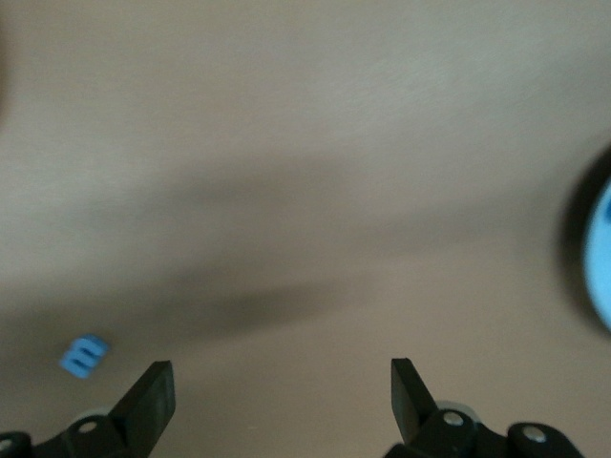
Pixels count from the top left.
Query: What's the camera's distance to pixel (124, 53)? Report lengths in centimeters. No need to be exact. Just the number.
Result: 26
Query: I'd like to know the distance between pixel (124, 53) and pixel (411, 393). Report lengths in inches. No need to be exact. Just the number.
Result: 11
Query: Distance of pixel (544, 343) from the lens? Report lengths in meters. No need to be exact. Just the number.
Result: 0.30
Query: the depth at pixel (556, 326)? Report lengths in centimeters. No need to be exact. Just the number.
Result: 30
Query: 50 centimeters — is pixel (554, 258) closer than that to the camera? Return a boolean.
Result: true
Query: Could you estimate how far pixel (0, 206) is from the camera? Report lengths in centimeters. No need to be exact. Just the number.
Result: 29
